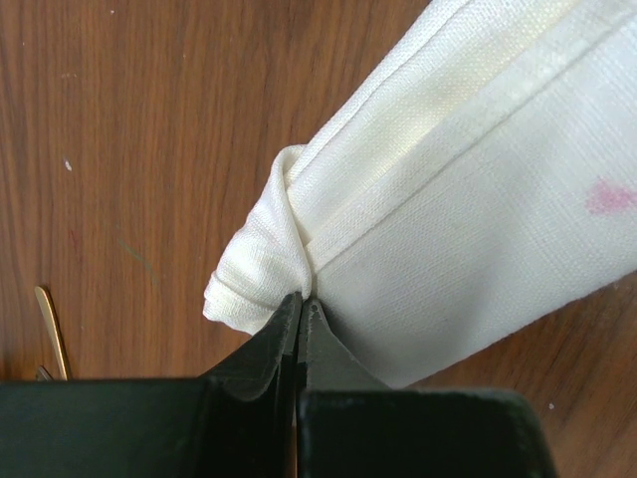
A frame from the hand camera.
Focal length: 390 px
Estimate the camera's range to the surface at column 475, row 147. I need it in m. About 0.106 meters
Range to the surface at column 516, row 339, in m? About 0.126 meters
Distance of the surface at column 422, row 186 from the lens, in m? About 0.114 meters
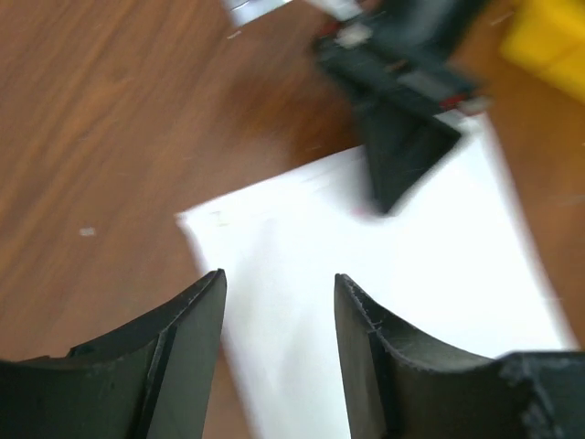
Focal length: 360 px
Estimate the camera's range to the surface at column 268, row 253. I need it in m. About 0.258 meters
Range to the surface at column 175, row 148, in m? About 0.264 meters
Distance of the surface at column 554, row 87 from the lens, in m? About 0.316 meters
